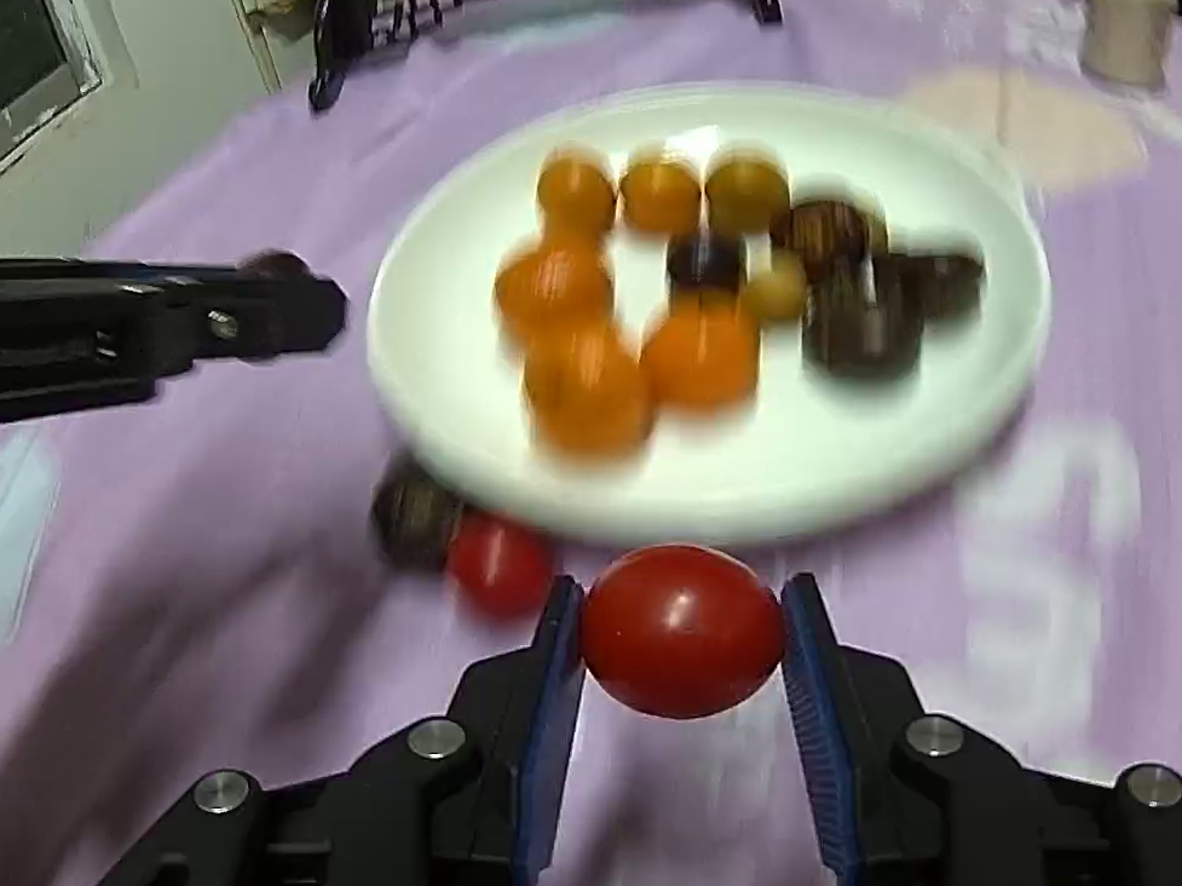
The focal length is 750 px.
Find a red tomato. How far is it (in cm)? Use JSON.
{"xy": [682, 632], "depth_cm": 10.7}
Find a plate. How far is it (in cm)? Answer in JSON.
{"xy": [817, 456], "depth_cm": 23.1}
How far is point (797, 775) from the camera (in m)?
0.172
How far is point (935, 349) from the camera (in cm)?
25.6
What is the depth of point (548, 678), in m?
0.089
